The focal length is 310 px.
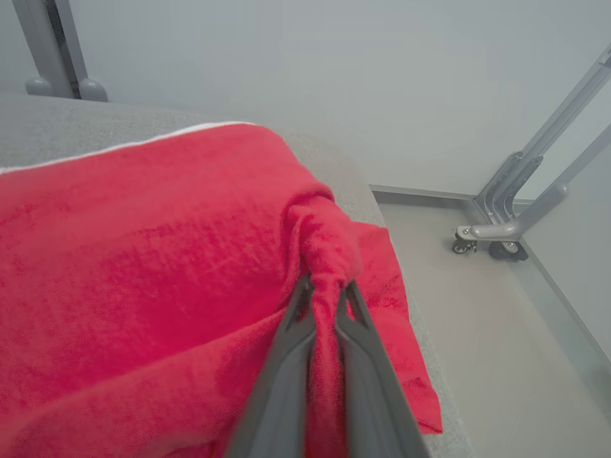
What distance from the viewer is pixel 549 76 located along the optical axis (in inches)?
25.42

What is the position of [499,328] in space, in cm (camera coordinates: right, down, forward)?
(42.7, 21.8, 64.8)

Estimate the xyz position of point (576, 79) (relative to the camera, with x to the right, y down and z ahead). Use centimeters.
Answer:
(58.9, -32.8, 65.4)

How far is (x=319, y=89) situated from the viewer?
616mm

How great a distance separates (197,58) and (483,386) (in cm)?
77.6

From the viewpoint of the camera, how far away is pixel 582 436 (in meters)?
0.506

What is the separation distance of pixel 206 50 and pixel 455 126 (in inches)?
20.99

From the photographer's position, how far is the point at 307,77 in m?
0.598

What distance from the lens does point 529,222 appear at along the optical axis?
0.741m

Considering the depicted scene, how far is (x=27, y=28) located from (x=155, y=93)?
0.611 feet

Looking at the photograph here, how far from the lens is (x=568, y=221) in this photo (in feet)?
2.144

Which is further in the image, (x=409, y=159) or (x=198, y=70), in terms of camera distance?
(x=409, y=159)

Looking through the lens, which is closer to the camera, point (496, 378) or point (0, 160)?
point (0, 160)

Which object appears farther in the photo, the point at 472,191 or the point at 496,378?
the point at 472,191

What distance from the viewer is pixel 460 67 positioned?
2.018 ft

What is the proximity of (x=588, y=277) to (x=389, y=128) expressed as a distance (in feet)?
1.718

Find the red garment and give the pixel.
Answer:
(107, 254)

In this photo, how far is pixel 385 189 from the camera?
82.9 cm
